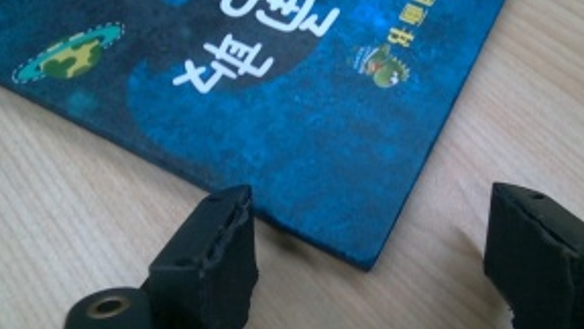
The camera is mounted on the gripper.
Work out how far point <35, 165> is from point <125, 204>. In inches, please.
1.1 in
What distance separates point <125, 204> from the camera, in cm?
11.9 cm
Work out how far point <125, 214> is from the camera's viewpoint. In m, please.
0.117 m
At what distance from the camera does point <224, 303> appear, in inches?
2.8 in
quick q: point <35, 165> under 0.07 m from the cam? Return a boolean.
False
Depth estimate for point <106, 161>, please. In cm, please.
12.3 cm
